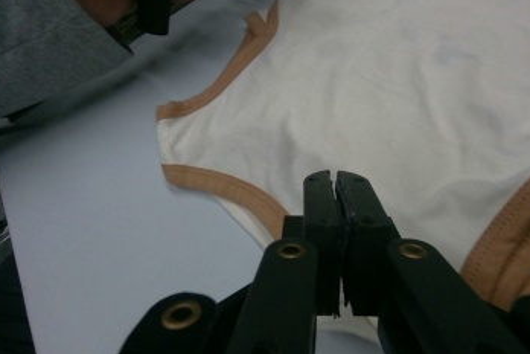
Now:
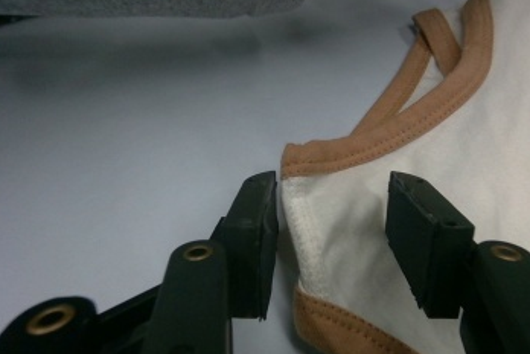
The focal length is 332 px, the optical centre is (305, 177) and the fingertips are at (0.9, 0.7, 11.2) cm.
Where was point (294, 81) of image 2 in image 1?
[174, 74]
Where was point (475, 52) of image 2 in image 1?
[271, 27]
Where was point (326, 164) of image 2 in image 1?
[182, 111]
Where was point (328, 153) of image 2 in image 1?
[182, 106]
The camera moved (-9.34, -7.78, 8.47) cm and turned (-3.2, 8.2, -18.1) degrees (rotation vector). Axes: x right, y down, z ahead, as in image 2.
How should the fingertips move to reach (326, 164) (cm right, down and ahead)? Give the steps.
In image 1: (182, 111)
Lens distortion: small
Corrected for the turn = (182, 111) rotated by (3.2, -8.2, 18.1) degrees = (155, 41)
Parallax in x = 155 - 326 = -171 px
Pixels from centre = 155 - 305 = -150 px
Depth = (focal length * move right - pixels from centre * move ahead) / parallax = (332 * (-9.34) - (-150) * 8.47) / (-171) = (-3100.88 - (-1270.5)) / (-171) = -1830.38 / (-171) = 10.7 cm
Right of the camera = (x - centre x) * depth / focal length = (326 - 305) * 10.7 / 332 = 0.7 cm
Down from the camera = (y - centre y) * depth / focal length = (164 - 177) * 10.7 / 332 = -0.4 cm
From the fingertips = (right, down, depth) - fingertips = (0.7, -0.4, 10.7) - (0.9, 0.7, 11.2) = (-0.2, -1.1, -0.5) cm
Between the fingers? maybe
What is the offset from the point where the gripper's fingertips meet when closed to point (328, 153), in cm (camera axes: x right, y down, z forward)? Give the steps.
In image 1: (182, 106)
Lens distortion: small
Corrected for the turn = (182, 106) rotated by (3.2, -8.2, 18.1) degrees = (157, 36)
Parallax in x = 157 - 328 = -171 px
Pixels from centre = 157 - 305 = -148 px
Depth = (focal length * move right - pixels from centre * move ahead) / parallax = (332 * (-9.34) - (-148) * 8.47) / (-171) = (-3100.88 - (-1253.56)) / (-171) = -1847.32 / (-171) = 10.8 cm
Right of the camera = (x - centre x) * depth / focal length = (328 - 305) * 10.8 / 332 = 0.7 cm
Down from the camera = (y - centre y) * depth / focal length = (153 - 177) * 10.8 / 332 = -0.8 cm
From the fingertips = (right, down, depth) - fingertips = (0.7, -0.8, 10.8) - (0.9, 0.7, 11.2) = (-0.2, -1.5, -0.4) cm
Between the fingers? maybe
